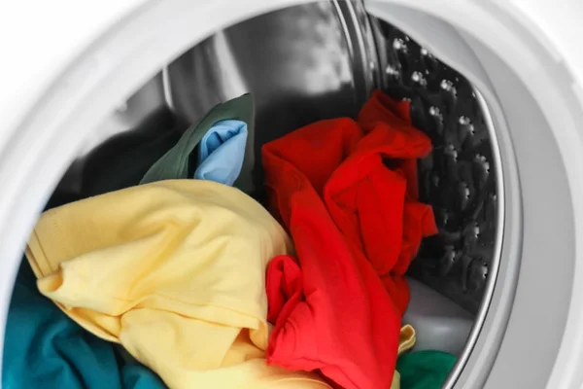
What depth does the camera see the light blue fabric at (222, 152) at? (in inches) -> 33.4
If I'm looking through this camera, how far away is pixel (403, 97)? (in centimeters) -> 97.8
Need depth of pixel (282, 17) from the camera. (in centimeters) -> 96.8
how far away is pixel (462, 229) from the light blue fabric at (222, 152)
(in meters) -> 0.242
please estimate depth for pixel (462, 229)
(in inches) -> 36.3
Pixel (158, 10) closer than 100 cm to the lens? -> yes
